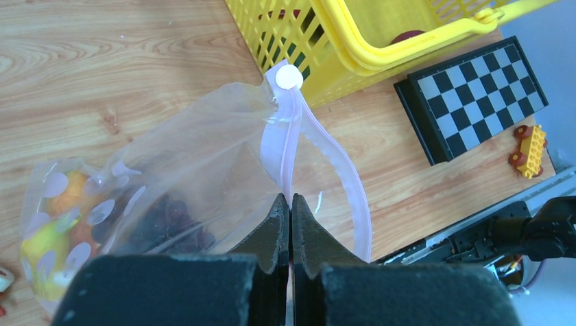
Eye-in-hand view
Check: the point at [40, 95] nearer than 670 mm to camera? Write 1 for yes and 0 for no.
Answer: 1
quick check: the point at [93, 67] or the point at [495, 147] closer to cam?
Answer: the point at [93, 67]
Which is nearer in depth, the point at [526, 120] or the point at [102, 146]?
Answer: the point at [102, 146]
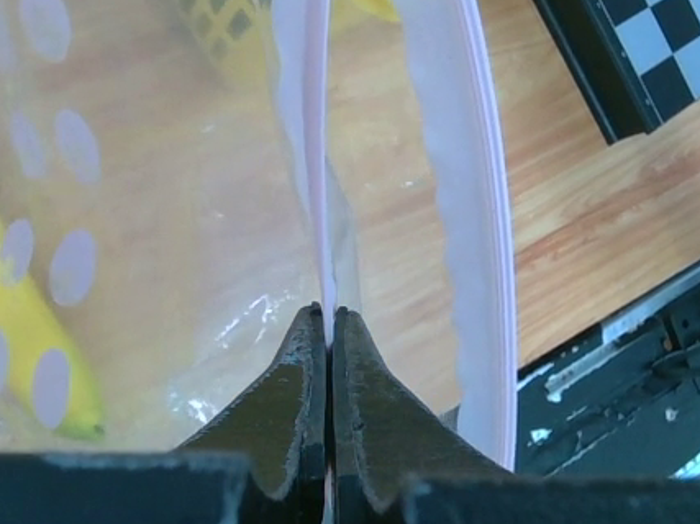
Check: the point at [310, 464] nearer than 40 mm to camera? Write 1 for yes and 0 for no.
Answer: 0
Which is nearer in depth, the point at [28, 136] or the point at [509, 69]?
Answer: the point at [28, 136]
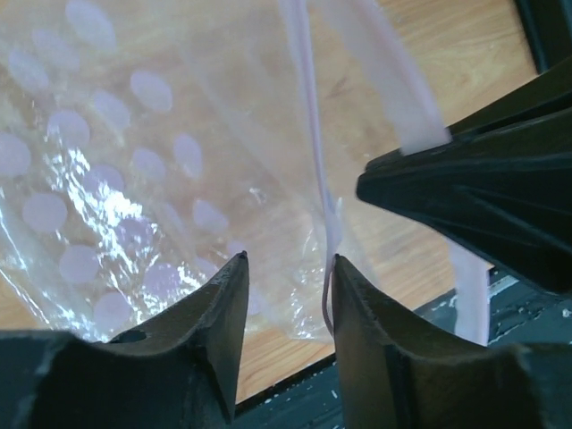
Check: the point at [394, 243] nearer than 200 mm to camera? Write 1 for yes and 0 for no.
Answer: 0
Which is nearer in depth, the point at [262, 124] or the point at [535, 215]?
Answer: the point at [535, 215]
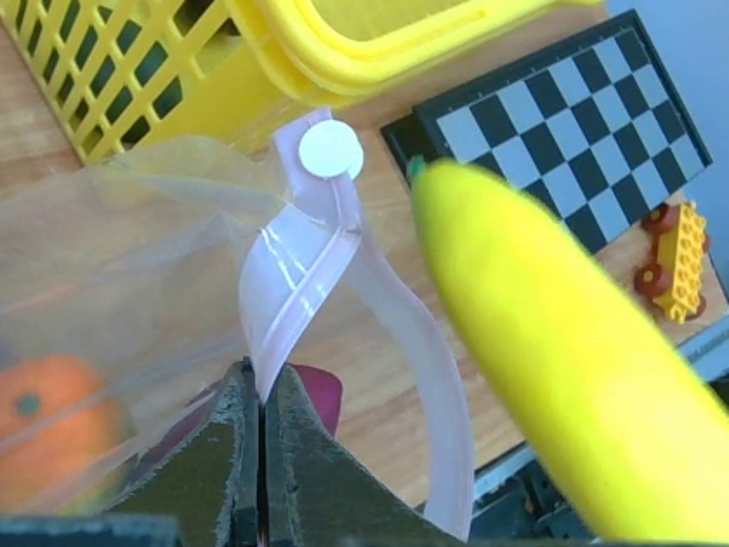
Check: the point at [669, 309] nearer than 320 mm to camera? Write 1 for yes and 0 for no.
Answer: 0
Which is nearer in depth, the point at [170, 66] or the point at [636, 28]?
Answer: the point at [170, 66]
